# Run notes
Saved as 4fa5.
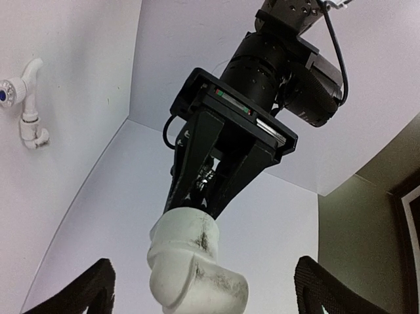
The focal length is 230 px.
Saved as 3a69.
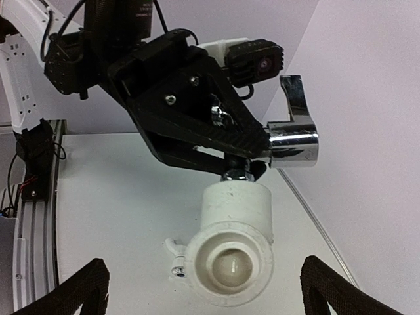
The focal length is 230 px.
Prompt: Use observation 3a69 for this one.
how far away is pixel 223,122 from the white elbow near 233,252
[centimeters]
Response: 8.3 cm.

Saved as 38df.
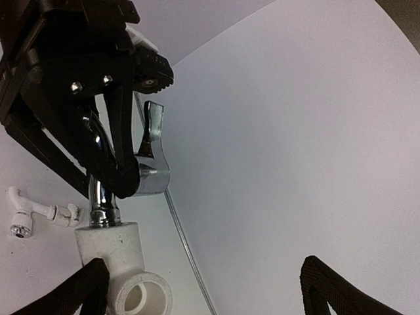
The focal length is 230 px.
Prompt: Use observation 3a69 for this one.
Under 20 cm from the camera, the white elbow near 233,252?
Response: Yep.

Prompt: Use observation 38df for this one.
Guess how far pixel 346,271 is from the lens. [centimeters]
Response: 48.0 cm.

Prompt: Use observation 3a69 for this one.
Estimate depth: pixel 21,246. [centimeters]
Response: 32.8 cm.

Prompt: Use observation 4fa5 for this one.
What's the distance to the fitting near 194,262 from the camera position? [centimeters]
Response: 8.9 cm.

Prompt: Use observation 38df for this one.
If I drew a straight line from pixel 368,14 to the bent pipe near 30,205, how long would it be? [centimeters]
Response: 98.8 cm.

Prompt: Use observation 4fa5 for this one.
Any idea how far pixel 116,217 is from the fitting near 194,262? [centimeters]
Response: 65.1 cm.

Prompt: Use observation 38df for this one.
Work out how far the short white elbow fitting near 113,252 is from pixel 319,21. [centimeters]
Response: 77.6 cm.

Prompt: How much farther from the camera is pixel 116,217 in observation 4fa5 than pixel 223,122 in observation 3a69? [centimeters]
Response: 51.6 cm.

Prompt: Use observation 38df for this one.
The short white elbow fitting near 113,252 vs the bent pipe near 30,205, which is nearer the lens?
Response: The short white elbow fitting.

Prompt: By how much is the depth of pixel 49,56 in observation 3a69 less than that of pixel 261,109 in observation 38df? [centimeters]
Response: 43.6 cm.

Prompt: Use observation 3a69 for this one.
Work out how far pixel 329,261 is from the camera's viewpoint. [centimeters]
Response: 54.5 cm.

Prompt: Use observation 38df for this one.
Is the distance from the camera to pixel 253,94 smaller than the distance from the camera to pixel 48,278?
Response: Nope.

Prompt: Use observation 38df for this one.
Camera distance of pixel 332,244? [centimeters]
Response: 51.0 cm.

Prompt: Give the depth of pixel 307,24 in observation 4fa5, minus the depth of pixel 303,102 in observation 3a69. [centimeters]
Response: 5.9 cm.

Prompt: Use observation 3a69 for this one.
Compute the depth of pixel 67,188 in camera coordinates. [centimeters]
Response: 48.3 cm.

